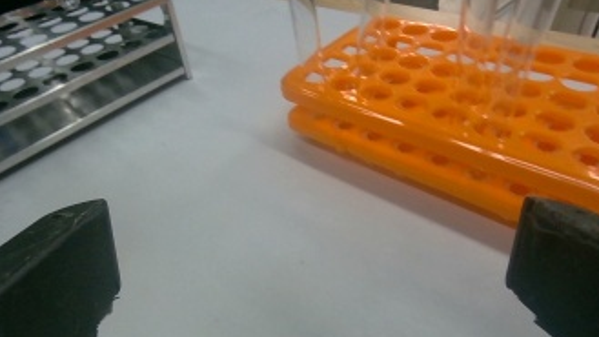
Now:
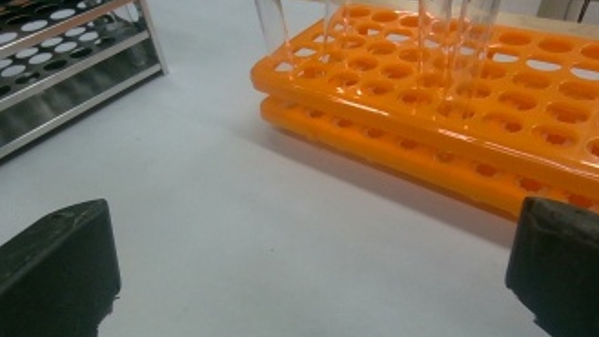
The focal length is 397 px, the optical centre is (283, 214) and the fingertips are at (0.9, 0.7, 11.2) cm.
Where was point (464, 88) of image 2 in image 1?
[499, 107]
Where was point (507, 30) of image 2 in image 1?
[541, 47]
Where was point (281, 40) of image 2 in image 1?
[313, 51]
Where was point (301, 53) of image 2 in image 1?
[330, 64]
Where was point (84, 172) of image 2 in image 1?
[110, 175]
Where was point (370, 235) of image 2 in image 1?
[398, 251]
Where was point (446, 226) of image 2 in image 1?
[476, 244]
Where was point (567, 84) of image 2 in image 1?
out of view
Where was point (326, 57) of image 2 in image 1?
[357, 69]
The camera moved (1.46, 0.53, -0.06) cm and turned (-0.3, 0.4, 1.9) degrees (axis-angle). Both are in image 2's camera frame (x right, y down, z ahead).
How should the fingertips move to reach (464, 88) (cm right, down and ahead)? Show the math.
Same point in image 1: (499, 107)
Lens distortion: small
Corrected for the turn = (499, 107) rotated by (0.3, -0.4, -1.9) degrees = (492, 98)
Disparity in x = 492 - 464 = 28 px
Pixels from centre = 492 - 283 = 209 px
Depth = (focal length × move right - pixels from centre × move ahead) / disparity = (397 × 1.46 - 209 × (-0.06)) / 28 = (579.62 - (-12.54)) / 28 = 592.16 / 28 = 21.1 cm
Right of the camera = (x - centre x) × depth / focal length = (464 - 283) × 21.1 / 397 = 9.6 cm
Down from the camera = (y - centre y) × depth / focal length = (88 - 214) × 21.1 / 397 = -6.7 cm
From the fingertips = (right, down, depth) - fingertips = (9.6, -6.7, 21.1) - (0.9, 0.7, 11.2) = (8.7, -7.4, 9.9) cm
Between the fingers? no
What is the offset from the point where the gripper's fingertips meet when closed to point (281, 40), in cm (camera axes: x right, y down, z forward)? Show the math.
Same point in image 1: (313, 51)
Lens distortion: small
Corrected for the turn = (313, 51) rotated by (0.3, -0.4, -1.9) degrees = (305, 48)
Disparity in x = 305 - 281 = 24 px
Pixels from centre = 305 - 283 = 22 px
Depth = (focal length × move right - pixels from centre × move ahead) / disparity = (397 × 1.46 - 22 × (-0.06)) / 24 = (579.62 - (-1.32)) / 24 = 580.94 / 24 = 24.2 cm
Right of the camera = (x - centre x) × depth / focal length = (281 - 283) × 24.2 / 397 = -0.1 cm
Down from the camera = (y - centre y) × depth / focal length = (40 - 214) × 24.2 / 397 = -10.6 cm
From the fingertips = (right, down, depth) - fingertips = (-0.1, -10.6, 24.2) - (0.9, 0.7, 11.2) = (-1.0, -11.3, 13.0) cm
Between the fingers? no
